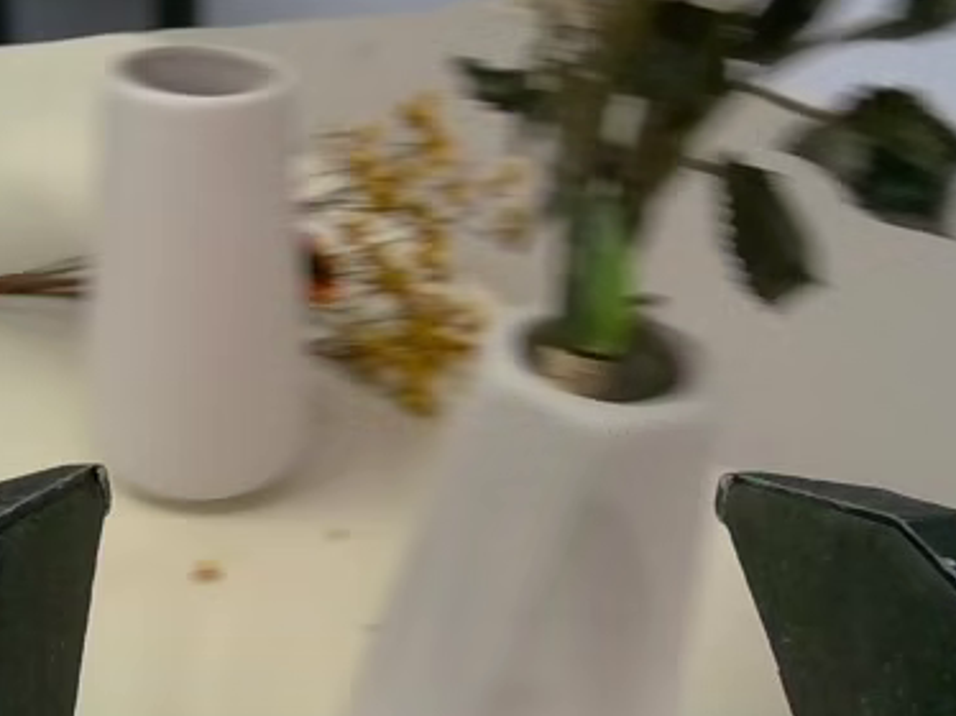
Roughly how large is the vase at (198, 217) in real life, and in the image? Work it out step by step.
Physical size ~ 14.7 cm
Endpoints: (198, 47), (198, 499)
Size in pixels = 499 - 47 = 452 px
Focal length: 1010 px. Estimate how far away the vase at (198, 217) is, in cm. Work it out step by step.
Depth = focal length * physical size / size in pixels = 1010 * 14.7 / 452 = 32.8 cm
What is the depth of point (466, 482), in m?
0.184
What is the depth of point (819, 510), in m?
0.086
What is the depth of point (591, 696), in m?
0.194
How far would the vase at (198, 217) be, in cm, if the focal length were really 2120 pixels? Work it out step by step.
Depth = focal length * physical size / size in pixels = 2120 * 14.7 / 452 = 68.9 cm
